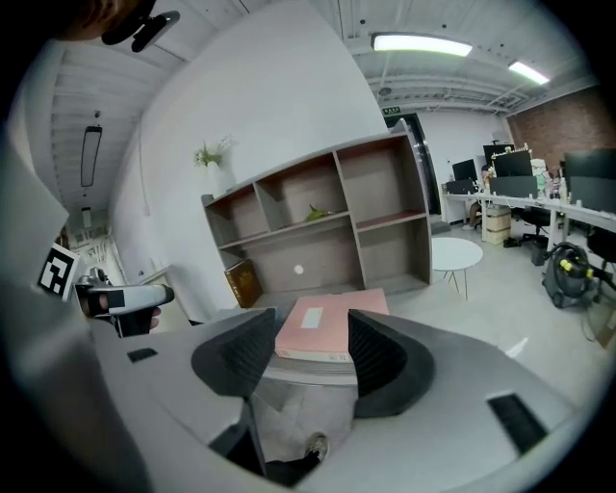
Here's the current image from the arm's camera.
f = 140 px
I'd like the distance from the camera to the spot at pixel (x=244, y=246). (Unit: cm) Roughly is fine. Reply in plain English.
Close to 74 cm.
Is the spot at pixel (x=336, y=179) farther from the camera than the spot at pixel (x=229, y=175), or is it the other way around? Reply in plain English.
It's the spot at pixel (x=229, y=175).
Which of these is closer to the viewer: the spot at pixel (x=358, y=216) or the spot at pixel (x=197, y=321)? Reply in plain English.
That's the spot at pixel (x=358, y=216).
